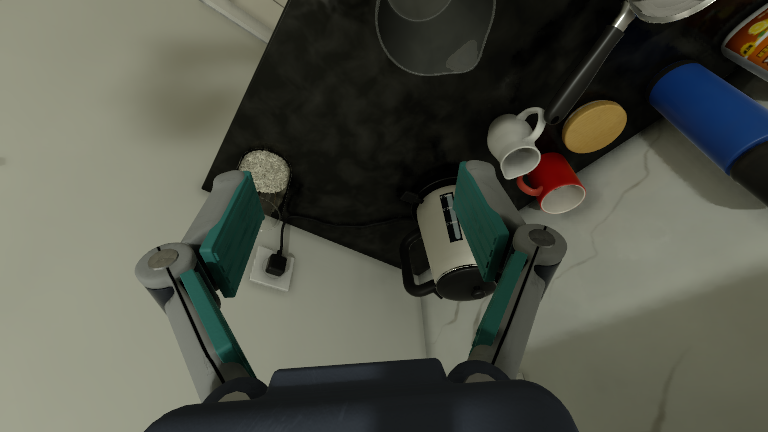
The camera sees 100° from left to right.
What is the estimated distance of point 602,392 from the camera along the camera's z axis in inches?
19.75

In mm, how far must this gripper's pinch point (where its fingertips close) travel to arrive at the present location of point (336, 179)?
556

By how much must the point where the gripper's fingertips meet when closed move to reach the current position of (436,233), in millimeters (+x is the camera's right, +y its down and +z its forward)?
(110, 41, 480)

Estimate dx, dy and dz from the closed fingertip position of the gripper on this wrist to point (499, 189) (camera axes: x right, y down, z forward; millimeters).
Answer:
(53, -1, -17)

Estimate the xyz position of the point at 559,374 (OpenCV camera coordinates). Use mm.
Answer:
(302, 272, 560)

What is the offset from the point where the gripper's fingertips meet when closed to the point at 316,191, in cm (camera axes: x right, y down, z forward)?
(-13.5, -4.5, 56.9)

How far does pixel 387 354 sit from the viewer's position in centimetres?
75.6

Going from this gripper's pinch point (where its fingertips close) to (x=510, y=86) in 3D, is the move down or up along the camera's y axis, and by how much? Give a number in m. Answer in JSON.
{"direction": "up", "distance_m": 0.205}

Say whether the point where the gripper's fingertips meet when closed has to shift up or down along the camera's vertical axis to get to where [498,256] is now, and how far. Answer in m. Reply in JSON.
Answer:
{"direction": "down", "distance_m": 0.021}

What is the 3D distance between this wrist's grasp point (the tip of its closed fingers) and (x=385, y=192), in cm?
57.8

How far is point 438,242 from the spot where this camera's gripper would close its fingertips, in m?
0.484

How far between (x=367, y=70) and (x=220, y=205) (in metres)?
0.460

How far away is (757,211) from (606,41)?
0.310 m

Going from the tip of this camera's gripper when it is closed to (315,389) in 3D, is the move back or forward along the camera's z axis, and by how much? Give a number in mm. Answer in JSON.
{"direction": "back", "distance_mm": 79}

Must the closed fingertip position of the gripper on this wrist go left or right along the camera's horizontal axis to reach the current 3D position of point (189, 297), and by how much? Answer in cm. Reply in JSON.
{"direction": "left", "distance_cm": 4.0}

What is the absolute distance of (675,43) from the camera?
0.491 meters

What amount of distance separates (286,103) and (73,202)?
387 mm

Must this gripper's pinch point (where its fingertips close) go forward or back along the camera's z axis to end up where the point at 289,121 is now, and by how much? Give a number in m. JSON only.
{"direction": "forward", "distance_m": 0.440}

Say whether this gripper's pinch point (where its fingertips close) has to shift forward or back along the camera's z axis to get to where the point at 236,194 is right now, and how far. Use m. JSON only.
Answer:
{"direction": "back", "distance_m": 0.019}

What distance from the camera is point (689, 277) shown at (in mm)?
472
